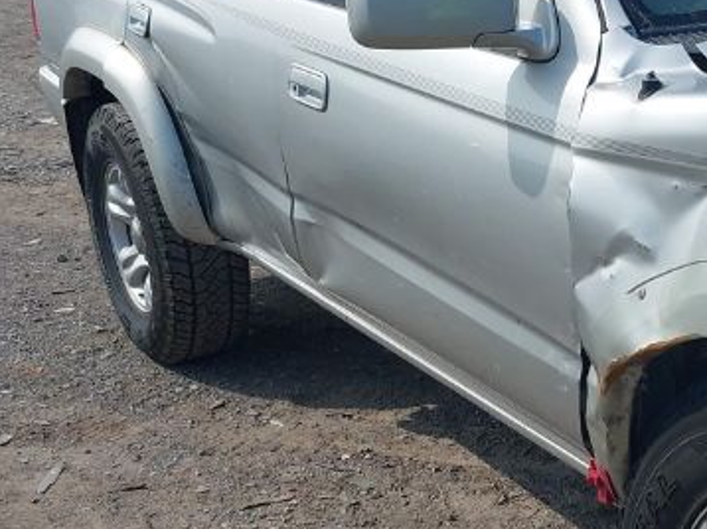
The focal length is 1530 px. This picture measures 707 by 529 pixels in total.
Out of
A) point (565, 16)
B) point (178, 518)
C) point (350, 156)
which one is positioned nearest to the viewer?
point (565, 16)

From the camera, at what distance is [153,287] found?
505 cm

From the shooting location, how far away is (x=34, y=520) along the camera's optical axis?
430 cm

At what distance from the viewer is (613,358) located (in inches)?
104

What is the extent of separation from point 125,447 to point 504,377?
72.1 inches

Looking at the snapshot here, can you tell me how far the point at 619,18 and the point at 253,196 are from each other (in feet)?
5.39

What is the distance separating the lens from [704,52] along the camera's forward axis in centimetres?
265

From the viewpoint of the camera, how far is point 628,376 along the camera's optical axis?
8.65 ft

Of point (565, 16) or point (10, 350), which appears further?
point (10, 350)

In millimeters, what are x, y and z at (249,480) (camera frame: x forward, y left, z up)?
(4400, 295, -618)

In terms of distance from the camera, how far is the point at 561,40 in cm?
284

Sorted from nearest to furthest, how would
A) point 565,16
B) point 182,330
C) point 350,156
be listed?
point 565,16 → point 350,156 → point 182,330

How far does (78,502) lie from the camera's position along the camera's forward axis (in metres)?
4.39

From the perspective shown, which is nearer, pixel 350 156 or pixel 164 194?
pixel 350 156

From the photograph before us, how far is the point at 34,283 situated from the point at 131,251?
128 cm

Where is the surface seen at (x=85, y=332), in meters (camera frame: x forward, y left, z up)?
(5.78, 0.98, -0.25)

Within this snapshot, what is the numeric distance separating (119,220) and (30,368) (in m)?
0.64

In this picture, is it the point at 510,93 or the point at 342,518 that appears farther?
the point at 342,518

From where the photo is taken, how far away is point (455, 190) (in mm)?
3172

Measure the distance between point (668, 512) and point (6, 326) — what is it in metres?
3.85

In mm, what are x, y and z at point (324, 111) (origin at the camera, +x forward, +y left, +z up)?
(3642, 65, 358)

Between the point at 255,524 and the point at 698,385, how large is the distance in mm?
1882

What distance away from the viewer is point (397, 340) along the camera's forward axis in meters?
3.72
